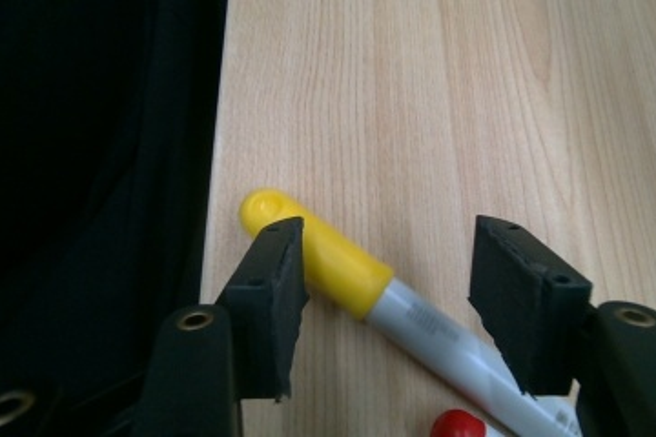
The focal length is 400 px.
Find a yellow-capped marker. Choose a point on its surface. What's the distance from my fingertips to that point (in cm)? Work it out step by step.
Where the fingertips would meet: at (385, 249), depth ≈ 11.2 cm
Yellow-capped marker: at (345, 274), depth ≈ 10.3 cm
Ahead = object depth − fingertip depth = 10.3 − 11.2 = -0.9 cm
Right of the fingertips ≈ -1.1 cm
Down from the fingertips ≈ 0.6 cm
Straight-line distance = √(ahead² + right² + down²) = √((-0.9)² + (-1.1)² + 0.6²) = 1.5 cm
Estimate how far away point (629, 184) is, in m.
0.141
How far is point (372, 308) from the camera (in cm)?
10.2
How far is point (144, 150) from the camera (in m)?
0.166
